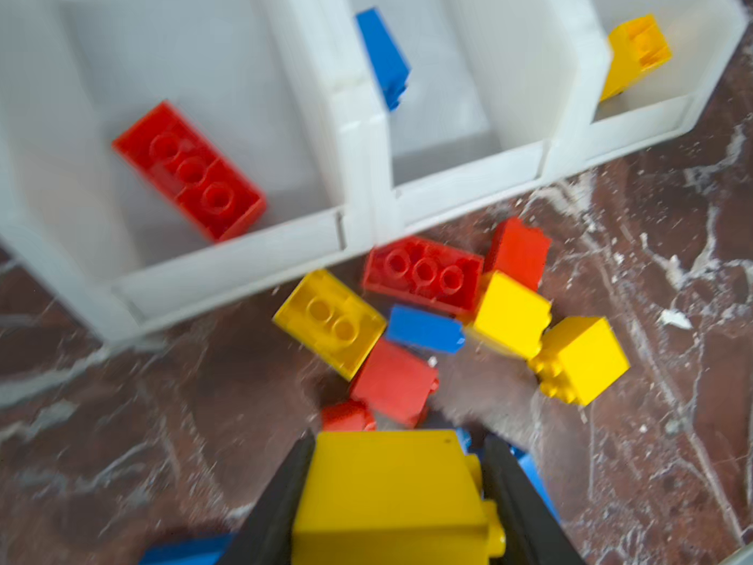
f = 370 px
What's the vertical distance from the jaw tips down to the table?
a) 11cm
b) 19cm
a
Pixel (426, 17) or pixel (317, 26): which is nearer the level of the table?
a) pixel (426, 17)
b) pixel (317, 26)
a
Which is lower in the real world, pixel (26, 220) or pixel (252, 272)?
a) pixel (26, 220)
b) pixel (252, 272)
b
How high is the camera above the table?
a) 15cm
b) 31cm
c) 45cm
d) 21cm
d
